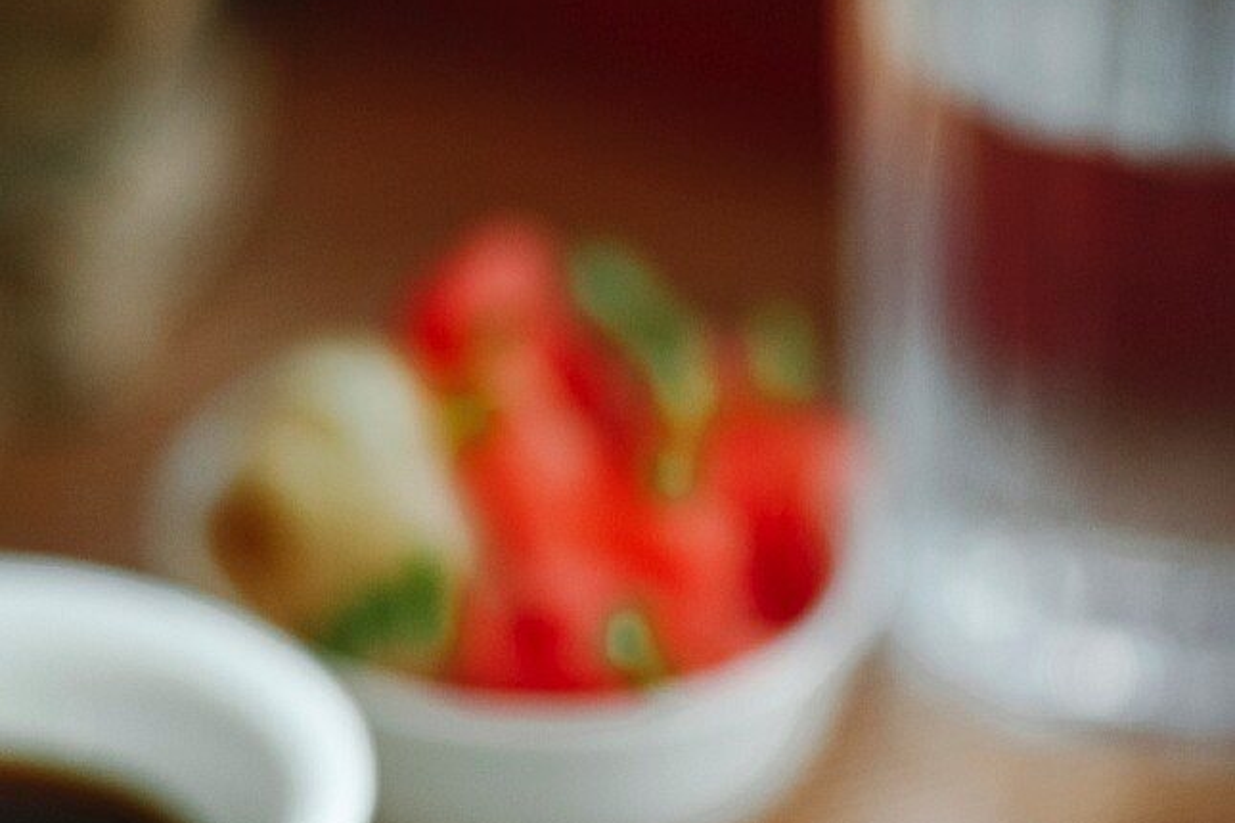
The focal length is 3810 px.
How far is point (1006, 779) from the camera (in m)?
0.490
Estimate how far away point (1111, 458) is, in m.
0.489
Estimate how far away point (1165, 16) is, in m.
0.450
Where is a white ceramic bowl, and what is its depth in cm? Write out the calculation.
Location: (581, 747)
Edges: (157, 565), (801, 766)
Apparent size = sqrt((801 - 157)^2 + (766 - 565)^2) = 675 px
Physical size: about 7.9 cm
Depth = focal length * physical size / apparent size = 3810 * 7.9 / 675 = 44.6 cm
